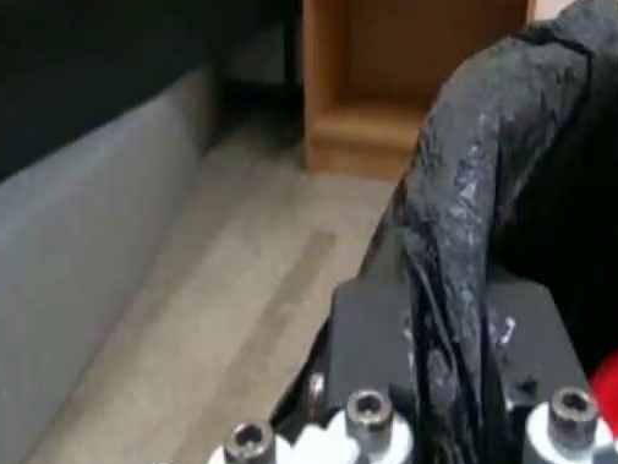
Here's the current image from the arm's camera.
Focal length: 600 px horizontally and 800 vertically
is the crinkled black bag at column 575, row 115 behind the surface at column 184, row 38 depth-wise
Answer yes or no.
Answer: No.
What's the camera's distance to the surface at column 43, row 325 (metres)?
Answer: Its depth is about 0.605 m.
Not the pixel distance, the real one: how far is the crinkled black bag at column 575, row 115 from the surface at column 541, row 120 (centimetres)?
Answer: ~1.9 cm
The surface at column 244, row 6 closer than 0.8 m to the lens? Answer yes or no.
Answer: No.
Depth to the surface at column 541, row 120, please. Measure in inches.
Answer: Around 5.8 in.
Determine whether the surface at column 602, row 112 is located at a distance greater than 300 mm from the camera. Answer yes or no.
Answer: No.
